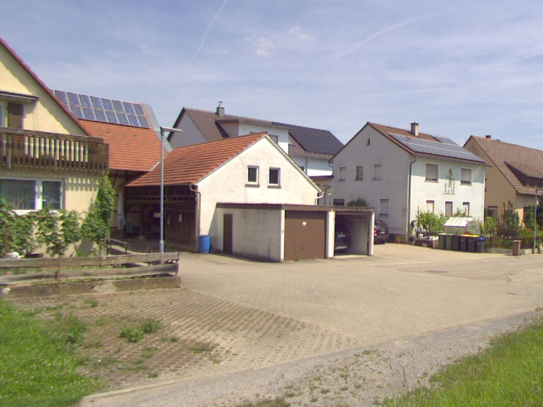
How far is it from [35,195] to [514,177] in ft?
138

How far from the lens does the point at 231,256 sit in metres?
24.0

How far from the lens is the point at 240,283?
14486 millimetres

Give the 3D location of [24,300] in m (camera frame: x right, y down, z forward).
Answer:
(-5.32, 2.05, 11.34)

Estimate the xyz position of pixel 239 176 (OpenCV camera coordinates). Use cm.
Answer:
(-168, -142, 2731)

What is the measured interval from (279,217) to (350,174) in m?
20.1

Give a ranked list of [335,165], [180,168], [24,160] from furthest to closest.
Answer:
[335,165], [180,168], [24,160]

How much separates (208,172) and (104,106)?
56.8ft

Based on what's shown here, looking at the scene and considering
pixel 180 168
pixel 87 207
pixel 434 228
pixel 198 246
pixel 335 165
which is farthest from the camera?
pixel 335 165

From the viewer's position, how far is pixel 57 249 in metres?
18.0

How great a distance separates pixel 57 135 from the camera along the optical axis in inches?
724

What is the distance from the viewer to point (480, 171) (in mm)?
40705

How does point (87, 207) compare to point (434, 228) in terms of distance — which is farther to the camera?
point (434, 228)

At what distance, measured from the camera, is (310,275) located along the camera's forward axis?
16466 millimetres

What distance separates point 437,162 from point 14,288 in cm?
3228

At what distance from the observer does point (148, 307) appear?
10.5 meters

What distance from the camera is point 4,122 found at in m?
19.8

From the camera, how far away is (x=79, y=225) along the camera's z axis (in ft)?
62.8

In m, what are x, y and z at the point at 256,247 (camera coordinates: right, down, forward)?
(-0.66, 2.00, 23.23)

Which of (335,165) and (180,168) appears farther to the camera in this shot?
(335,165)

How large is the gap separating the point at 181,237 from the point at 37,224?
34.3 feet

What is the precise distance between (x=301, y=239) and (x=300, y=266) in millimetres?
2453

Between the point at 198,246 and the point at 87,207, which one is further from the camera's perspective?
the point at 198,246
